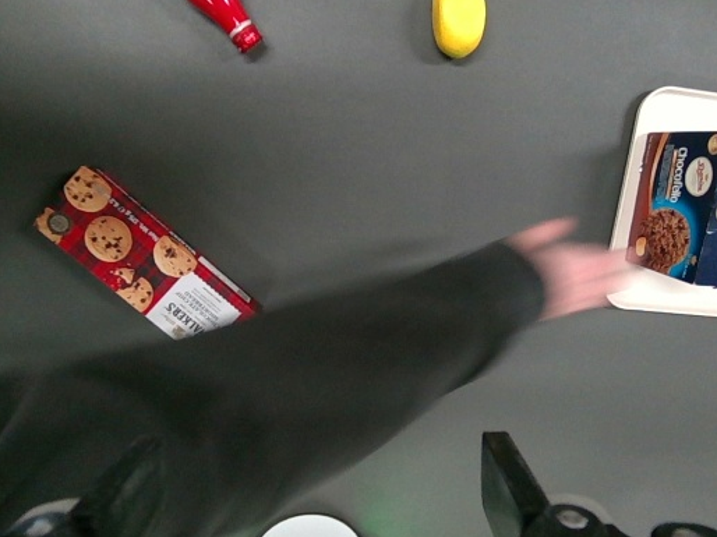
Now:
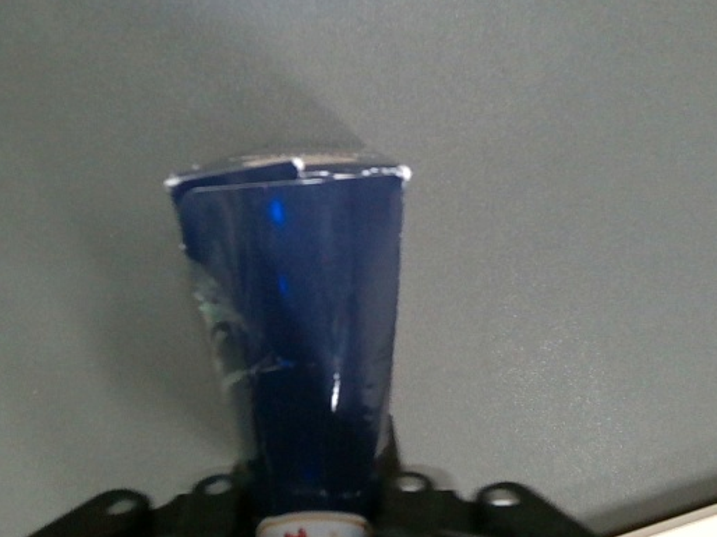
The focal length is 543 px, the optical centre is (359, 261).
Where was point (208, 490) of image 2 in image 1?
on the gripper
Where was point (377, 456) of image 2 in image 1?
on the gripper
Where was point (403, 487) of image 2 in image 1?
on the gripper
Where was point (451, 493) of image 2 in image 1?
on the gripper
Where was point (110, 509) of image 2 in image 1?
on the gripper
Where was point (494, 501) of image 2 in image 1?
on the gripper
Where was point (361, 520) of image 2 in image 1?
on the gripper
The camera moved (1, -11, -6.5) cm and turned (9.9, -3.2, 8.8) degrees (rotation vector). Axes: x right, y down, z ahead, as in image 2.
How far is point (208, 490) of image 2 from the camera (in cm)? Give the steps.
In image 1: it moves with the camera, so can't triangulate
Depth ≈ 11.5 cm
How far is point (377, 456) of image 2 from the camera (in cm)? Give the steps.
In image 1: it moves with the camera, so can't triangulate
Depth ≈ 12.2 cm
